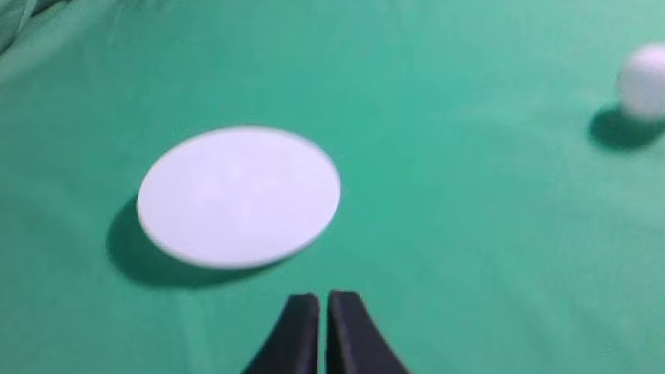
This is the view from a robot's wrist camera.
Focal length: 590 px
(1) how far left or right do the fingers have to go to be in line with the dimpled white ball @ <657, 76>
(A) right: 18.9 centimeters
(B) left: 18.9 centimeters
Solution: (A) right: 18.9 centimeters
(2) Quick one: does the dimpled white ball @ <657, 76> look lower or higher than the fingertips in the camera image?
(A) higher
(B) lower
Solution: (A) higher
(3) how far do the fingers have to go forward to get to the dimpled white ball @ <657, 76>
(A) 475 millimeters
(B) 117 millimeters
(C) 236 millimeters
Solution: (C) 236 millimeters
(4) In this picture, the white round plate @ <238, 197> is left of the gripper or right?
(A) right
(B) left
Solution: (B) left
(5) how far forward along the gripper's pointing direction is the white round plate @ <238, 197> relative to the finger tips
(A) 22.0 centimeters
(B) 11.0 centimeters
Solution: (A) 22.0 centimeters
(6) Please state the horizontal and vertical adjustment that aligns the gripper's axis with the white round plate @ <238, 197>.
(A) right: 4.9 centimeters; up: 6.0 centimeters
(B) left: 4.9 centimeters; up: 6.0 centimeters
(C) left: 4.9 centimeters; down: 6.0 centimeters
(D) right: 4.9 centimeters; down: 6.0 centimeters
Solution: (C) left: 4.9 centimeters; down: 6.0 centimeters
